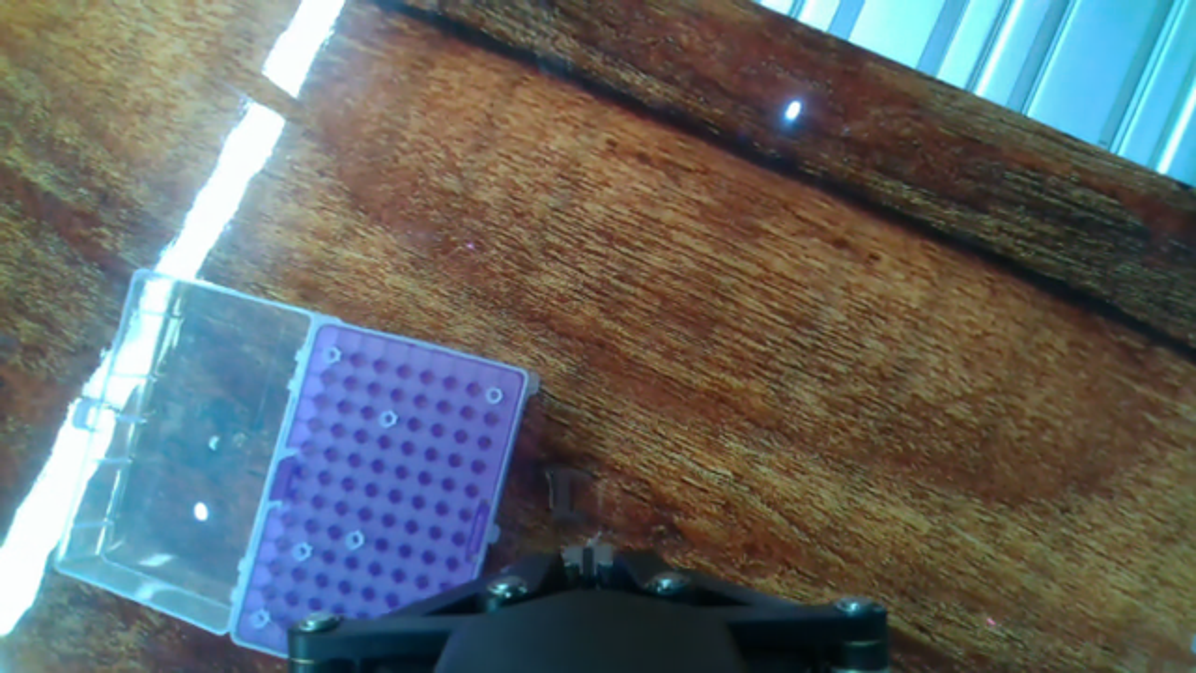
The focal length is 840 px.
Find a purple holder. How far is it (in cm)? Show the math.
Location: (376, 531)
Endpoints: (270, 476), (493, 538)
Span in pixels = √((493 − 270)² + (538 − 476)²) = 231 px
Actual span ≈ 8.5 cm
Depth = focal length × actual span ÷ span in pixels = 840 × 8.5 ÷ 231 = 30.9 cm
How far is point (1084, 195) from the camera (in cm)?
34.5
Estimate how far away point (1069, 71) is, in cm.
35.0
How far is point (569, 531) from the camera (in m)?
0.348
